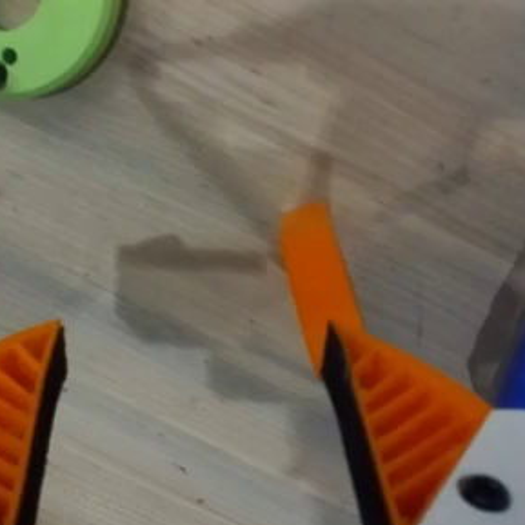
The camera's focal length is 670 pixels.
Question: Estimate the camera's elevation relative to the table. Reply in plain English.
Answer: The camera is at 11.4 in.

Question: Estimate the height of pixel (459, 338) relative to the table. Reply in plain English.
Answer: Its height is 0.0 in.

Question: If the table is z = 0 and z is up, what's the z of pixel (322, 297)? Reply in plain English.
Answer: Its height is 3.0 in.

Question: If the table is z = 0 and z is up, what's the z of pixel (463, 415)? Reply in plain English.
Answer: Its height is 7.3 in.

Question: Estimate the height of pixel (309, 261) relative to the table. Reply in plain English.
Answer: It's 2.3 in up.

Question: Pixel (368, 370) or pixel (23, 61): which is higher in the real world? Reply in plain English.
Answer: It's pixel (368, 370).

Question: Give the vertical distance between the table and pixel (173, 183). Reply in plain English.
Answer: It's 0.0 in up.

